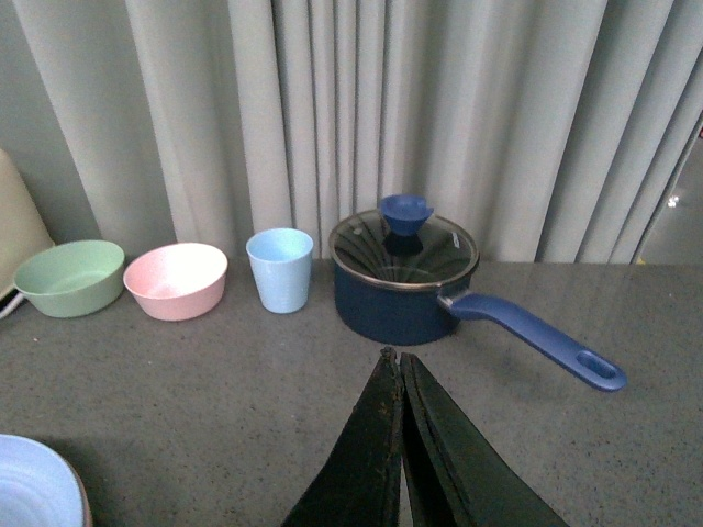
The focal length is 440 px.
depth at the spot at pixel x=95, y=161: 21.3 in
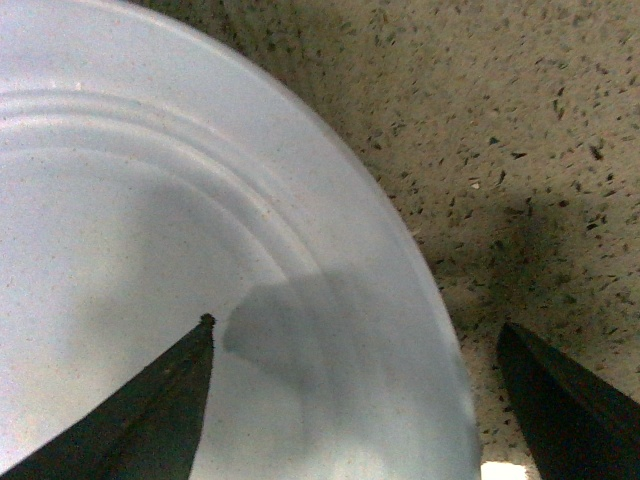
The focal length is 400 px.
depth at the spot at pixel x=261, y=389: 4.1 in
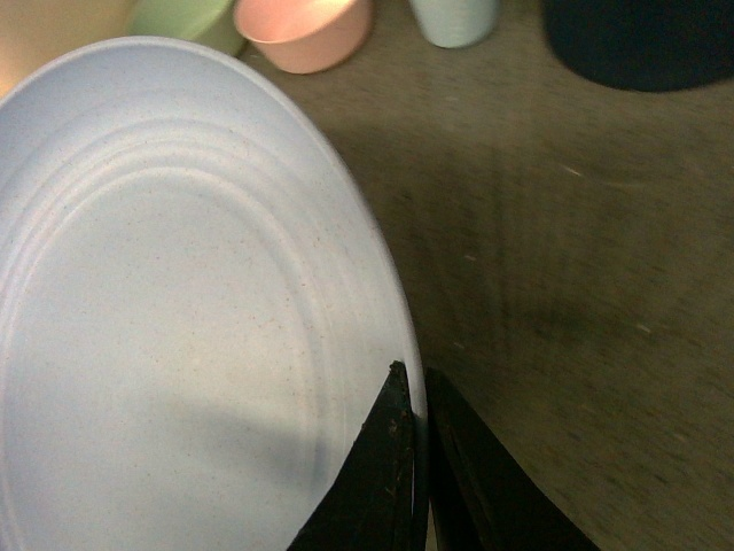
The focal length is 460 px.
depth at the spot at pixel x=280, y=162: 4.9 in
